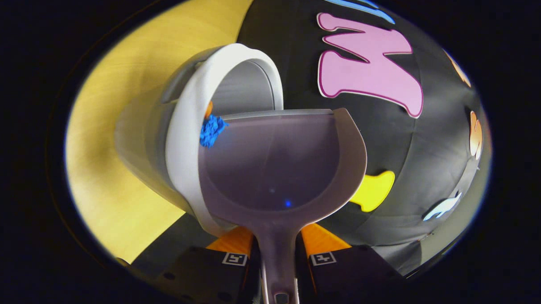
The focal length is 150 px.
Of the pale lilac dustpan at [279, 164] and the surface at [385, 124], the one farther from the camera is the surface at [385, 124].
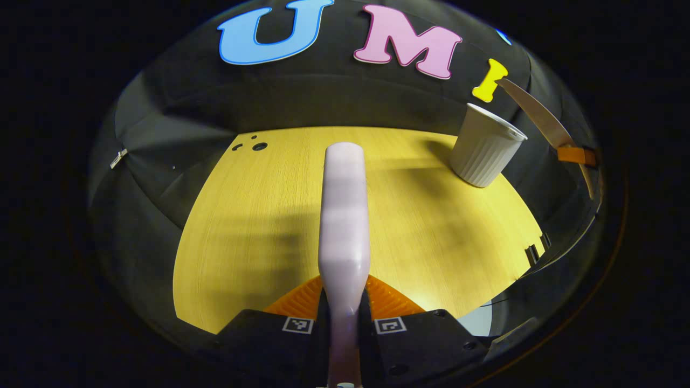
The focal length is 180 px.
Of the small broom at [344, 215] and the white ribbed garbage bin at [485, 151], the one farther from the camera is the white ribbed garbage bin.
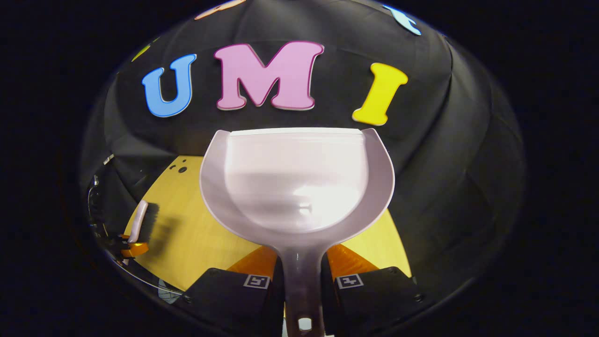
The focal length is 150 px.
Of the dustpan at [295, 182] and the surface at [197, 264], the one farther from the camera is the surface at [197, 264].
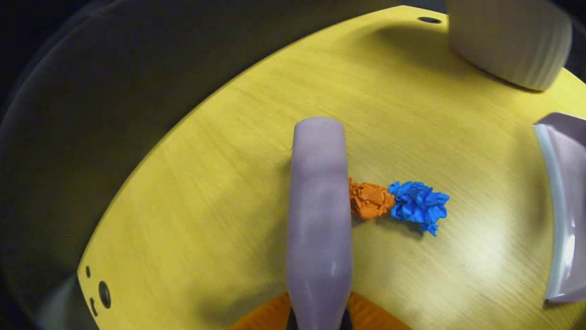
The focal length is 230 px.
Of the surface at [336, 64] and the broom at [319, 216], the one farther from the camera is the surface at [336, 64].
